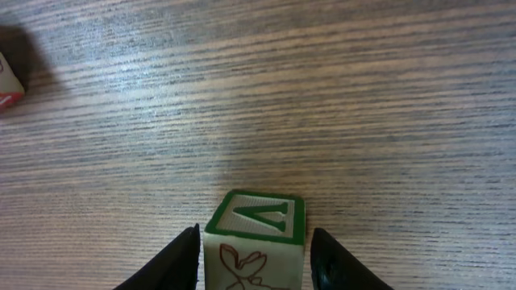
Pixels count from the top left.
Input: Give the fingertip-relative position of the shell-and-W cube, gripper frame.
Output: right: 0.000 meters, up: 0.014 meters, back: 0.009 meters
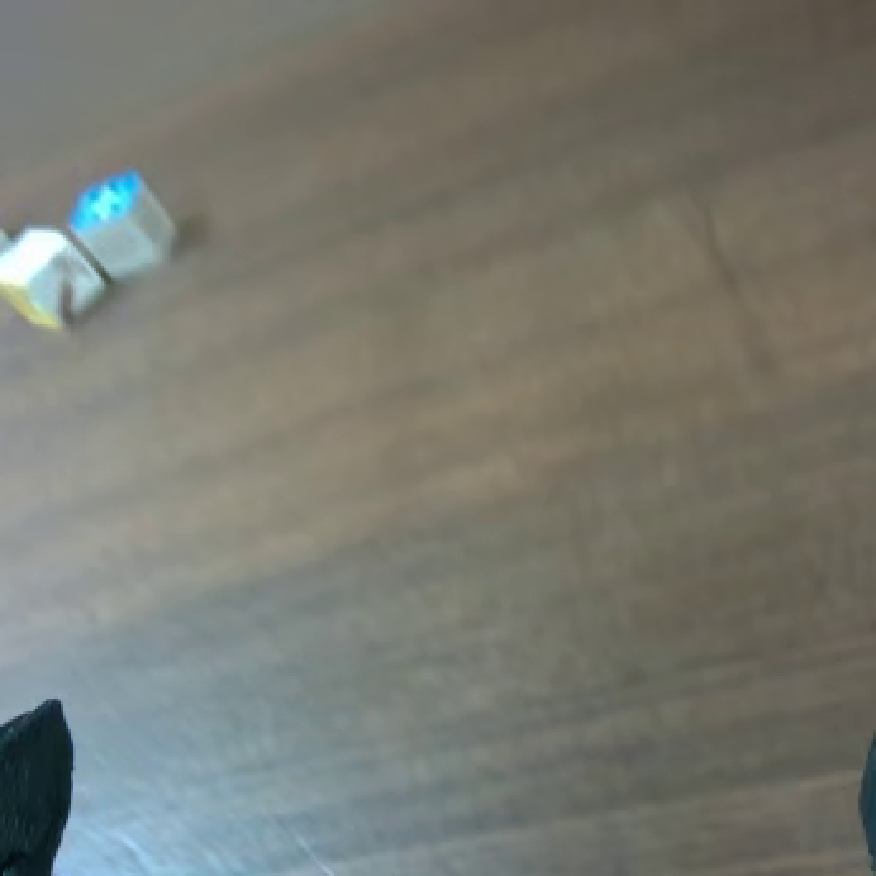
Input: Give the fingertip-relative position of the shell-and-W cube near (x=125, y=229), gripper frame.
Output: left: 0.156 meters, up: 0.010 meters, forward: 0.303 meters
